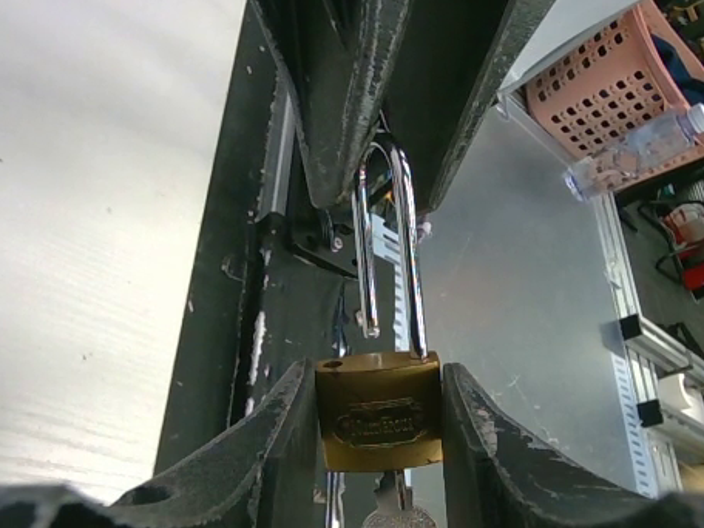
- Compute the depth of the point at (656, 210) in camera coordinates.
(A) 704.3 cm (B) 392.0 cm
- (B) 392.0 cm
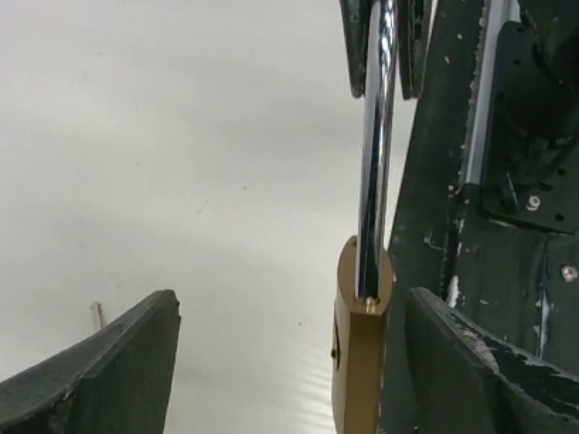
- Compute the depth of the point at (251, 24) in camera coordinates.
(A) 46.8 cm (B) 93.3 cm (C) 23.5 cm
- (A) 46.8 cm
